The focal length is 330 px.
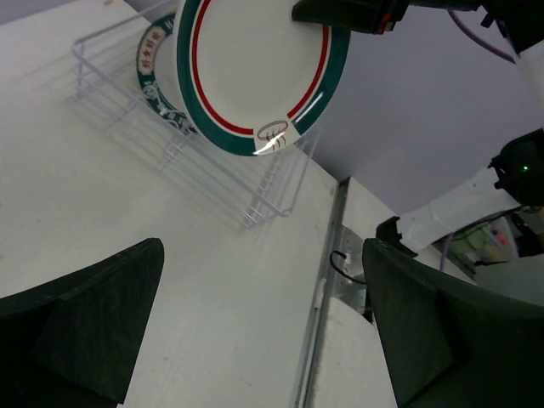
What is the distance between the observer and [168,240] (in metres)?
0.517

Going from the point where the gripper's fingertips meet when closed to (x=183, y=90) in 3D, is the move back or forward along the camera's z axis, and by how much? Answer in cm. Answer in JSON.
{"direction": "forward", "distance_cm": 12.6}

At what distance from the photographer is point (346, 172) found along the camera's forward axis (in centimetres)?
94.8

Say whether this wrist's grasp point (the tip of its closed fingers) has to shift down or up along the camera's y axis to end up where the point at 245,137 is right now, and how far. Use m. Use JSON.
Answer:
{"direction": "up", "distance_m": 0.089}

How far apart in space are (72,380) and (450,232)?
611 millimetres

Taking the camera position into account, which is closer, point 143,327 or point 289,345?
point 143,327

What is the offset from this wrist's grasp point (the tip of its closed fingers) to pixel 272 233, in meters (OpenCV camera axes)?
(0.002, 0.033, 0.511)

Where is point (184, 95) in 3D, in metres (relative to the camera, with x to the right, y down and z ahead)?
(-0.075, -0.095, 0.278)

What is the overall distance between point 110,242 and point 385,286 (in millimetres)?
435

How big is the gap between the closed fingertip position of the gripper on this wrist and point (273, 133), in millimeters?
231

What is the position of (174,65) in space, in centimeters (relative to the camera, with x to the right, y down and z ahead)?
(-8.0, -11.4, 26.3)

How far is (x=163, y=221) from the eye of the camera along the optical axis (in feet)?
1.730

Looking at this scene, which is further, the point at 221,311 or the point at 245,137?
the point at 221,311

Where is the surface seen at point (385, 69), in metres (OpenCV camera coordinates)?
(0.250, -0.313, 0.742)

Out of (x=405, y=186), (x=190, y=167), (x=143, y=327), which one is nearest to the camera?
(x=143, y=327)

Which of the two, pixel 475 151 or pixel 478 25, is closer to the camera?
pixel 478 25

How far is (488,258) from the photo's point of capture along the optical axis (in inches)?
46.12

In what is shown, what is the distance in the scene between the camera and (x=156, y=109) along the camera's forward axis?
2.010ft

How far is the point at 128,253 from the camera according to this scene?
122mm

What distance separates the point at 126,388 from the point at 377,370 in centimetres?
64.4

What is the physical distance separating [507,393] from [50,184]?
1.726ft

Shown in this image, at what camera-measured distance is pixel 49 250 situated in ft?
1.348

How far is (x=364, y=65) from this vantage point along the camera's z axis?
74.6cm

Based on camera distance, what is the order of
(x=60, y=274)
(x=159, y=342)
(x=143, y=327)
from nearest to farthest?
1. (x=143, y=327)
2. (x=60, y=274)
3. (x=159, y=342)

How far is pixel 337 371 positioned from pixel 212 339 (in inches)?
9.71

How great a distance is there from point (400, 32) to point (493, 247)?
2.720ft

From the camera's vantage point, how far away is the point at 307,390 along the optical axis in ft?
1.760
